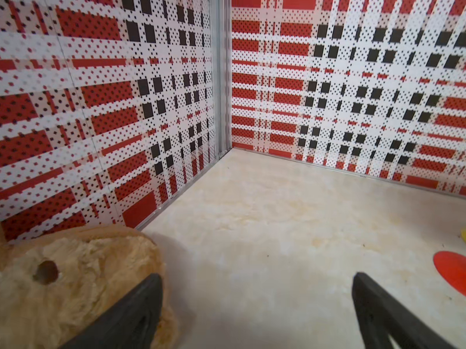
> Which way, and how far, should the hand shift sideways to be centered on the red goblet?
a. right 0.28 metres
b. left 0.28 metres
a. right 0.28 metres
